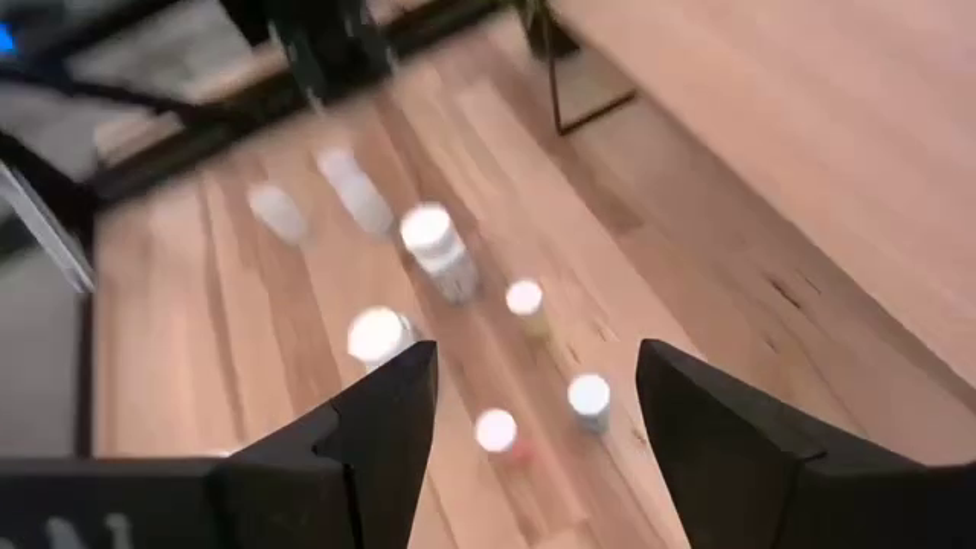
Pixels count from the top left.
The range from the camera to the pale round cap at <496, 429> is 316 mm.
The pale round cap at <496, 429> has a width of 26 mm.
The breadth of the small white-capped bottle at <432, 238> is about 37 mm.
